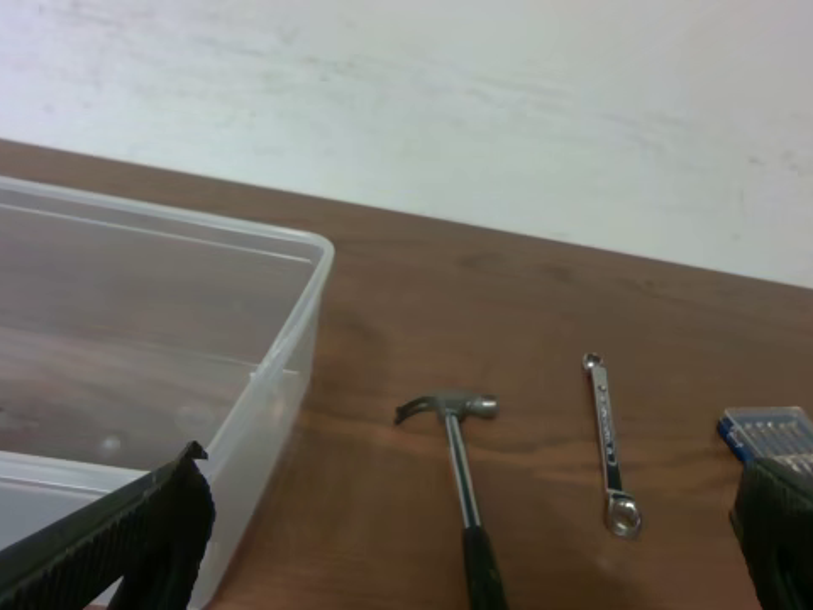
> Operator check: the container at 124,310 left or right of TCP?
Left.
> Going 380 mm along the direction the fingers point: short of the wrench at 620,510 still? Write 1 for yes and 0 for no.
0
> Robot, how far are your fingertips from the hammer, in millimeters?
267 mm.
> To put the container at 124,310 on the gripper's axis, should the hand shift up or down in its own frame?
Down.
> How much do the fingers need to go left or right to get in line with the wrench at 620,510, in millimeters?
86 mm to the right.
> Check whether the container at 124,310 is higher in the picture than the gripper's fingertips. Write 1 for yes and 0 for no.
1.
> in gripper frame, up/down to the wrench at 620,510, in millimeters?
167 mm down.
